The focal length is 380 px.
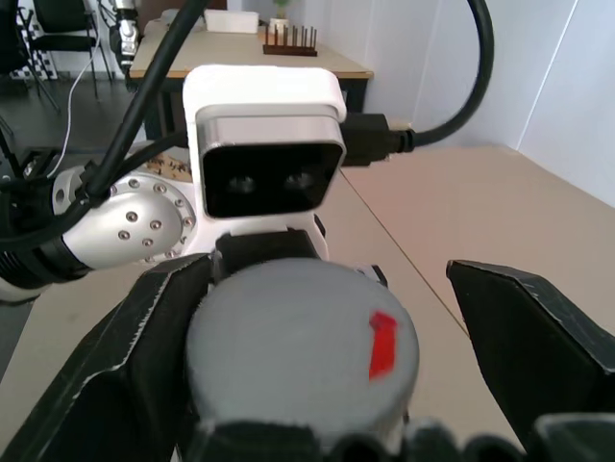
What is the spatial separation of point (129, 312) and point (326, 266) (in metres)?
0.047

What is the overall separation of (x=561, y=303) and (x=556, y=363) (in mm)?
11

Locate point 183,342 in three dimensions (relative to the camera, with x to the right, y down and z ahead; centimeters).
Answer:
(-2.3, 2.1, 7.2)

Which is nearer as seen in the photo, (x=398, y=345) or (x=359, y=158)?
(x=398, y=345)

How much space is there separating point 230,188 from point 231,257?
0.027 meters

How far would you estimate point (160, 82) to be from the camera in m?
0.112

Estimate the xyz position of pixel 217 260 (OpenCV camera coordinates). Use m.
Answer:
(-0.030, 0.010, 0.134)

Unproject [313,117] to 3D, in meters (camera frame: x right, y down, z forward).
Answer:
(0.003, -0.032, 0.109)

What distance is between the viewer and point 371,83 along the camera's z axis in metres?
1.171

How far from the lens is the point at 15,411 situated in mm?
270

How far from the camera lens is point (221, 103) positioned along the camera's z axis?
0.101m

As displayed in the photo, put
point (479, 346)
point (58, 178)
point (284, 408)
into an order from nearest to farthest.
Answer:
point (284, 408) < point (479, 346) < point (58, 178)

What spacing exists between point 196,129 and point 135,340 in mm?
66

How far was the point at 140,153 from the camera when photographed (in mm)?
136

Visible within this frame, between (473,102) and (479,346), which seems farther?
(473,102)

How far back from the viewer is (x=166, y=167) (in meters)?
0.196

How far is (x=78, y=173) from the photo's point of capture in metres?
0.196

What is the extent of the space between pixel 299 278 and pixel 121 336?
0.136 feet

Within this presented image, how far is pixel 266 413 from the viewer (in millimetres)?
64

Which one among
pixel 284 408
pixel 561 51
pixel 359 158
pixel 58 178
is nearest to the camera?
pixel 284 408

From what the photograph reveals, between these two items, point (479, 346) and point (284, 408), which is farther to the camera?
point (479, 346)

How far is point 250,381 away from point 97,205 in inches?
3.86

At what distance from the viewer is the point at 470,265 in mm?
90
